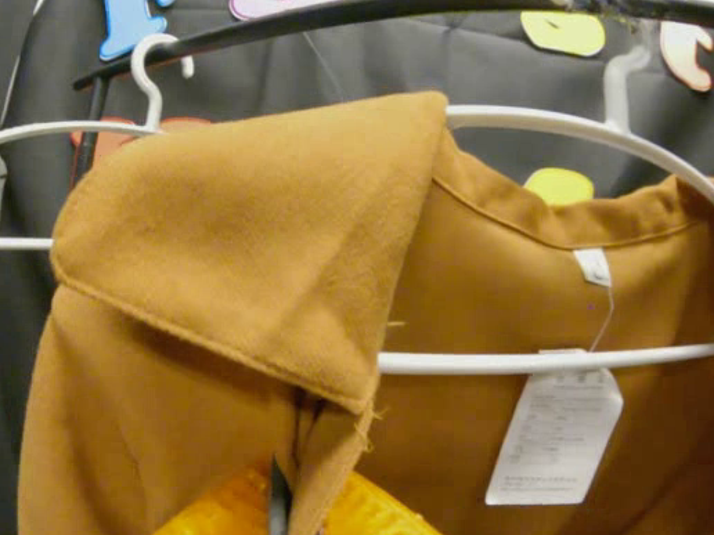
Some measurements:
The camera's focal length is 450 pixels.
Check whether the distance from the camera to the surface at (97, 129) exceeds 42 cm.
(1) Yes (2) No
(2) No
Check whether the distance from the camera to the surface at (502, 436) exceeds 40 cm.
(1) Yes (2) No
(2) No
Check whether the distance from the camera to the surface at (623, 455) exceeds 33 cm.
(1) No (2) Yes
(1) No
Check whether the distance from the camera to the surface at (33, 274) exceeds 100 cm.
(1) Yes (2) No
(2) No
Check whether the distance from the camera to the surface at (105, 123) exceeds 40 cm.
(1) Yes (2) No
(2) No
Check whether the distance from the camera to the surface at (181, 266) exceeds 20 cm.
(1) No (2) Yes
(1) No
